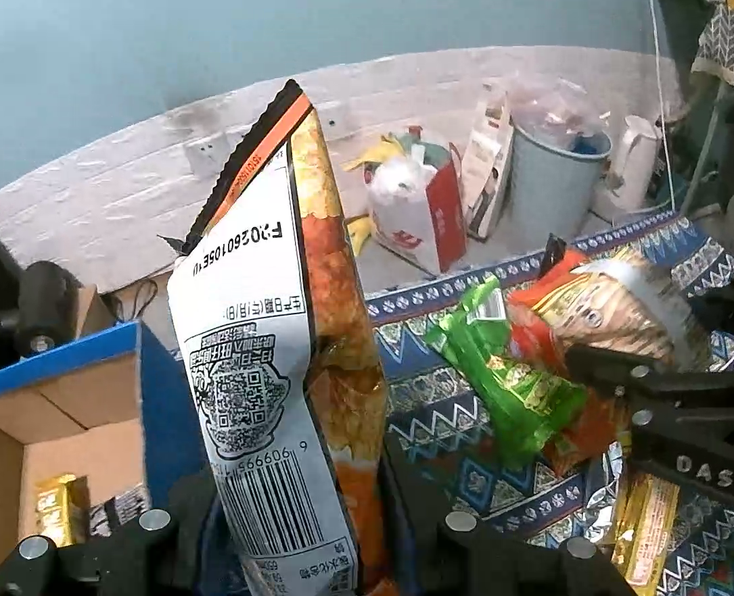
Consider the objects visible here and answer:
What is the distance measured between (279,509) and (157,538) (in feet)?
0.08

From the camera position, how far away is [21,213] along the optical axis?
0.65 metres

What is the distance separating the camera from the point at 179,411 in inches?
9.87

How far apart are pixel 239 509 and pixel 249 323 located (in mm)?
36

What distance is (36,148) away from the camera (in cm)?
58.3

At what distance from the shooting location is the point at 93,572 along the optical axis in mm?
52

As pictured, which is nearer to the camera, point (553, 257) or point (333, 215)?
point (333, 215)

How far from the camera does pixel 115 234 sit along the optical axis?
79.6cm

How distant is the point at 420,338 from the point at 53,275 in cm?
83.6

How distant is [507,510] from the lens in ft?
0.86

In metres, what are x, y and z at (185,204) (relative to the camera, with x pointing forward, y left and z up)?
(0.815, 0.381, 0.208)

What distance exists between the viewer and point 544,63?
813mm

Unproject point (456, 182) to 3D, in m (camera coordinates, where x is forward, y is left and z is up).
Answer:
(0.774, -0.177, 0.225)

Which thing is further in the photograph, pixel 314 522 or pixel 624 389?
pixel 624 389

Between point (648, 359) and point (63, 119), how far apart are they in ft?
2.89

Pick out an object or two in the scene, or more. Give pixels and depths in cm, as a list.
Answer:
- patterned cloth [441, 420]: 30.9 cm
- tall orange chip bag [267, 353]: 7.2 cm
- gold snack [59, 503]: 22.9 cm

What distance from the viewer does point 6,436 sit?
10.47 inches

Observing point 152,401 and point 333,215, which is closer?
point 333,215
